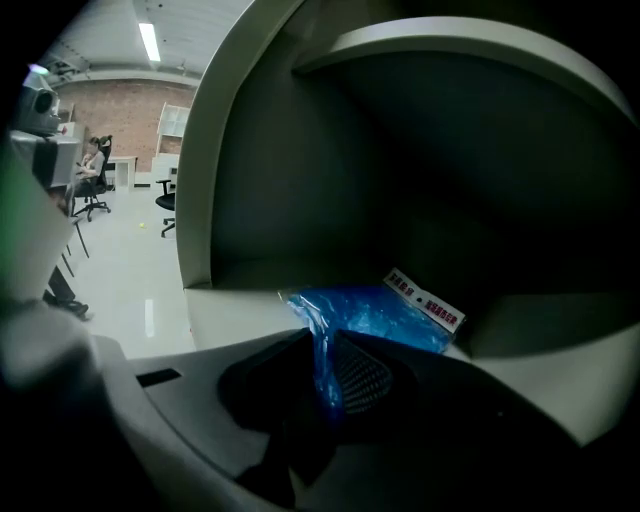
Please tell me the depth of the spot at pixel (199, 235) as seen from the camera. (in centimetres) About 8.8 centimetres
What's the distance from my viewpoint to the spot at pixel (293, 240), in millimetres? About 192 millimetres
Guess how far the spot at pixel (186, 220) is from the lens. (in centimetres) About 7.8 centimetres
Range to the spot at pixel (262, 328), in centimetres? About 10.3 centimetres
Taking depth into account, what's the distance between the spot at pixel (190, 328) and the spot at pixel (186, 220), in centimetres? About 7.3 centimetres
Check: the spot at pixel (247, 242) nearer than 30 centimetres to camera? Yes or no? Yes
